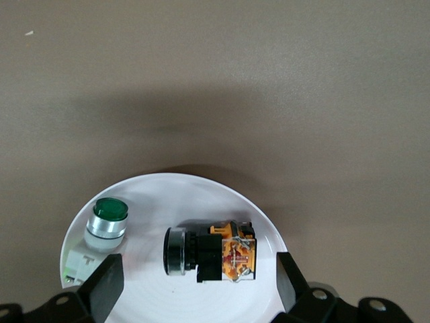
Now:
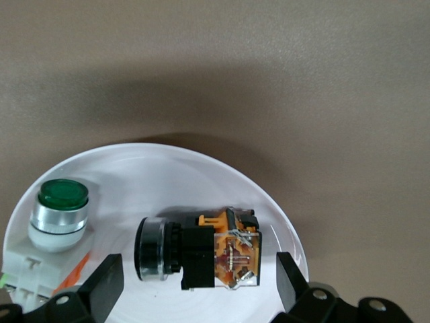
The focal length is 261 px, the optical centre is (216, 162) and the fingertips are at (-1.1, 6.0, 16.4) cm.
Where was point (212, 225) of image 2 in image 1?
[220, 233]
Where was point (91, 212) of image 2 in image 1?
[129, 223]
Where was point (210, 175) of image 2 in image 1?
[218, 196]
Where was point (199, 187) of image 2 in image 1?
[210, 205]
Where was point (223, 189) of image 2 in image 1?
[228, 206]
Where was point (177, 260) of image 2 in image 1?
[194, 259]
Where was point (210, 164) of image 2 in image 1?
[218, 188]
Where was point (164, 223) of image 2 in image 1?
[184, 232]
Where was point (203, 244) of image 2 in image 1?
[214, 247]
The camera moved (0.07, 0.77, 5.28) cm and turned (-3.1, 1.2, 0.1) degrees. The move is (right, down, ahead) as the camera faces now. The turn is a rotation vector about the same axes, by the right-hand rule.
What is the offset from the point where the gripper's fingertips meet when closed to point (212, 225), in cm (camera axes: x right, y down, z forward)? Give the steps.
Same point in image 1: (220, 233)
Lens distortion: small
Without the rotation = (220, 233) rotated by (3.1, -1.2, -0.1) degrees = (215, 218)
Shift in y = 218 − 225 = -7 px, too small to triangulate
Depth by eye ≈ 15.1 cm
Right of the camera = (x − centre x) × depth ÷ focal length = (212 − 216) × 15.1 ÷ 261 = -0.2 cm
Down from the camera = (y − centre y) × depth ÷ focal length = (225 − 162) × 15.1 ÷ 261 = 3.6 cm
From the fingertips = (right, down, depth) − fingertips = (-0.2, 3.6, 15.1) − (-1.1, 6.0, 16.4) = (0.9, -2.4, -1.3) cm
Between the fingers? no
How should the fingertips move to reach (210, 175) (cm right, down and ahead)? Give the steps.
Same point in image 1: (218, 196)
Lens distortion: small
Without the rotation = (218, 196) rotated by (3.1, -1.2, -0.1) degrees = (213, 182)
Shift in y = 182 − 175 = 7 px, too small to triangulate
Depth by eye ≈ 15.0 cm
Right of the camera = (x − centre x) × depth ÷ focal length = (210 − 216) × 15.0 ÷ 261 = -0.3 cm
Down from the camera = (y − centre y) × depth ÷ focal length = (175 − 162) × 15.0 ÷ 261 = 0.7 cm
From the fingertips = (right, down, depth) − fingertips = (-0.3, 0.7, 15.0) − (-1.1, 6.0, 16.4) = (0.8, -5.3, -1.4) cm
Between the fingers? no
